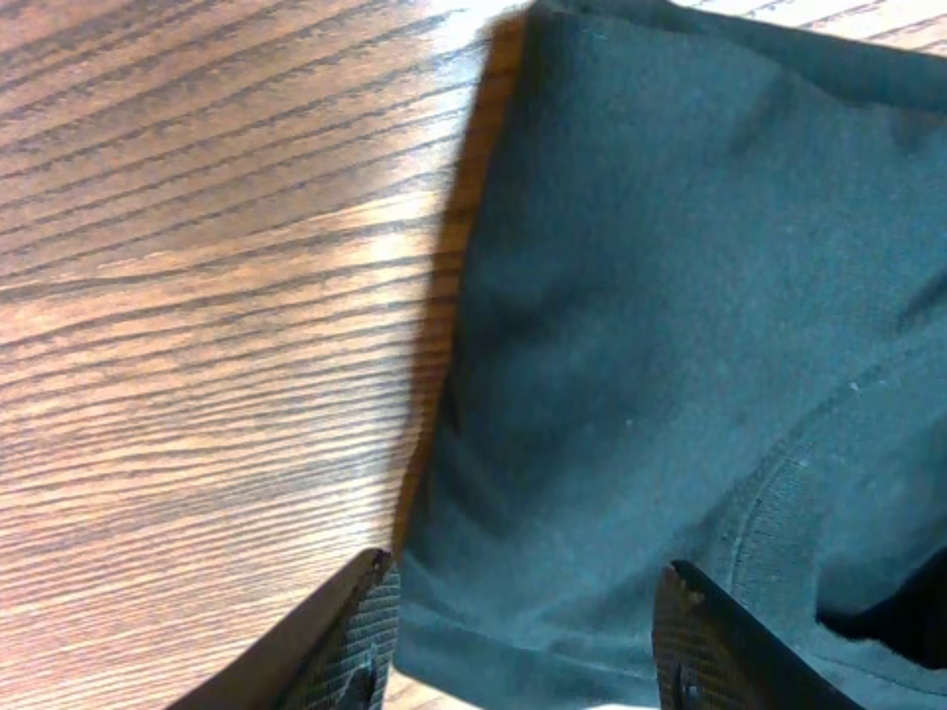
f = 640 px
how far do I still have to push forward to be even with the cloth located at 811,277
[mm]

78

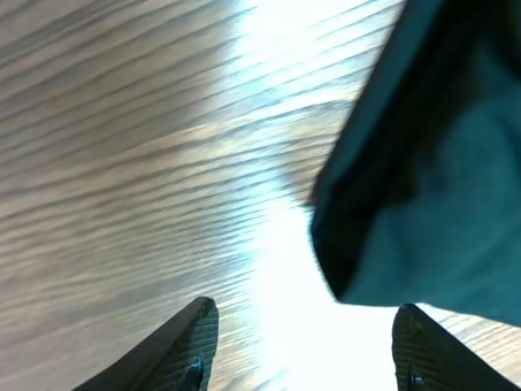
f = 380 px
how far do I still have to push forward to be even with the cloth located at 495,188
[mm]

110

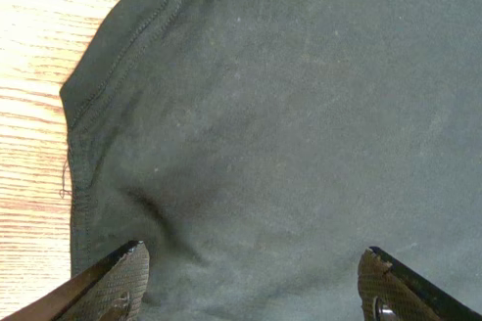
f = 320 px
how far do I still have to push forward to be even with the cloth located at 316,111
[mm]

141

